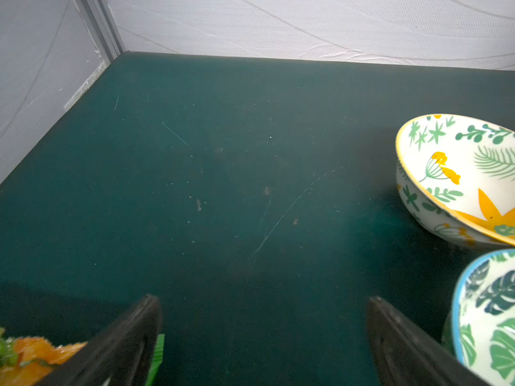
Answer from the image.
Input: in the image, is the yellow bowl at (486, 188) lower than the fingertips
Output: No.
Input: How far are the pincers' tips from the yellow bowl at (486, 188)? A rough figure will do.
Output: 218 mm.
